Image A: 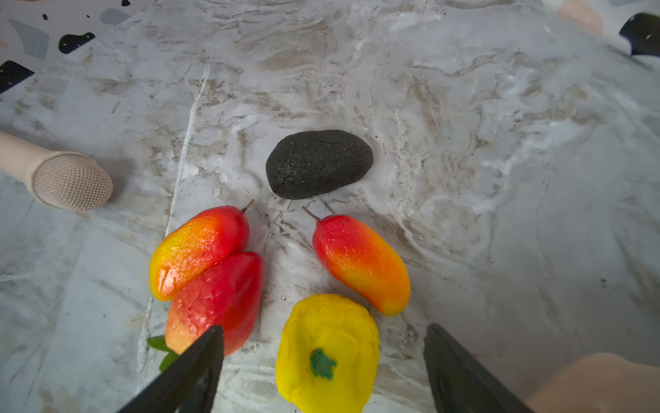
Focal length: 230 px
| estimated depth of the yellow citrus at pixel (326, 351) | 126 millimeters |
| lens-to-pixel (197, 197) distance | 226 millimeters |
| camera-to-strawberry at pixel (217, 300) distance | 150 millimeters |
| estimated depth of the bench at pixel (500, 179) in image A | 213 millimeters |
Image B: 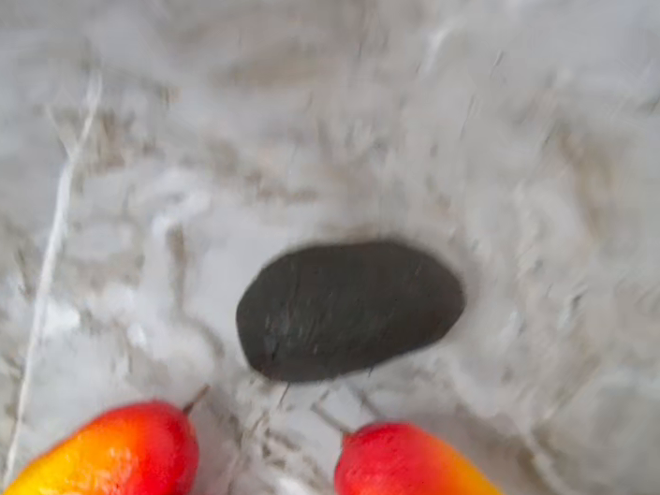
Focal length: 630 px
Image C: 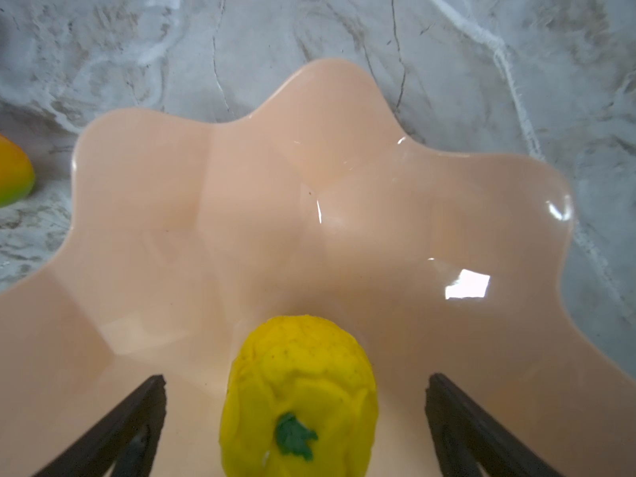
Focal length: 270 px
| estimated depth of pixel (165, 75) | 177 millimeters |
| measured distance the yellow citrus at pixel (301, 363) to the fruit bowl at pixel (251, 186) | 82 millimeters |
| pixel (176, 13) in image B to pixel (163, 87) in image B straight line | 50 millimeters |
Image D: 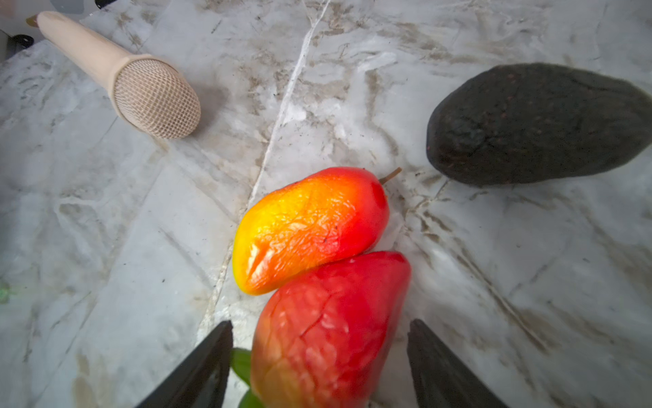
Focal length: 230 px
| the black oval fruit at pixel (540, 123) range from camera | 92 millimeters |
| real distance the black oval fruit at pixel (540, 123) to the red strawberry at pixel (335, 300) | 104 millimeters |
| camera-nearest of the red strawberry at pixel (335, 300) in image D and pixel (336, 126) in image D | The red strawberry at pixel (335, 300) in image D |
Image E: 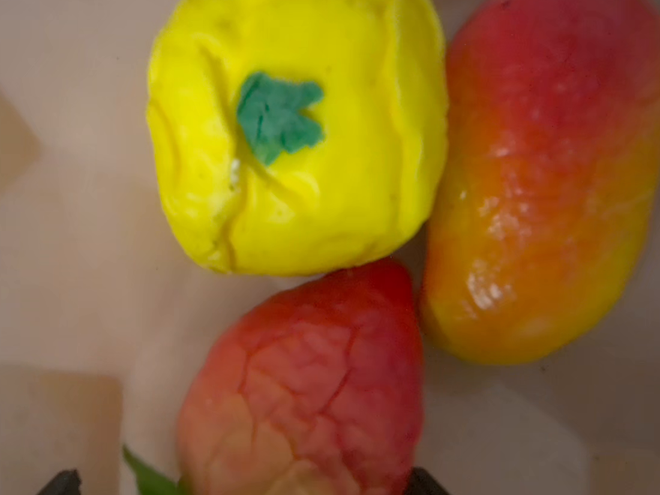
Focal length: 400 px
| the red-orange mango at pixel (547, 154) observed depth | 84 millimeters |
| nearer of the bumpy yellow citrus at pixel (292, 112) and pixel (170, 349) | The bumpy yellow citrus at pixel (292, 112) |
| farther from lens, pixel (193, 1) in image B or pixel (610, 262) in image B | Pixel (193, 1) in image B |
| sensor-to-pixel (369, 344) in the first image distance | 131 millimeters |
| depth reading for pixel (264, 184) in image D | 155 millimeters |
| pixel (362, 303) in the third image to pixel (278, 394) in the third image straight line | 76 millimeters |
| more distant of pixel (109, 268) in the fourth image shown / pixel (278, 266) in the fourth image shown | Pixel (109, 268) in the fourth image shown |
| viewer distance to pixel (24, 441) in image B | 268 millimeters |
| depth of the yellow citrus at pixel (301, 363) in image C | 94 millimeters |
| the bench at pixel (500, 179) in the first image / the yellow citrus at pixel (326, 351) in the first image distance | 207 millimeters |
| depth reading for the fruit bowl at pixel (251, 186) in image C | 135 millimeters |
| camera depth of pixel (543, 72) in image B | 336 millimeters |
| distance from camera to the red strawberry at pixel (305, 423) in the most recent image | 75 millimeters |
